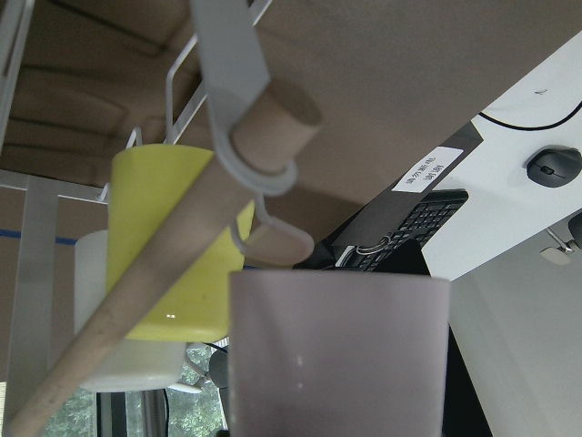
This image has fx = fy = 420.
the spot at (x=49, y=314) camera distance	255 millimetres
lens-to-spot at (x=352, y=163) distance	387 millimetres
sensor-to-spot at (x=507, y=192) distance	751 millimetres
further back: the spot at (x=213, y=210) or the spot at (x=463, y=78)	the spot at (x=463, y=78)
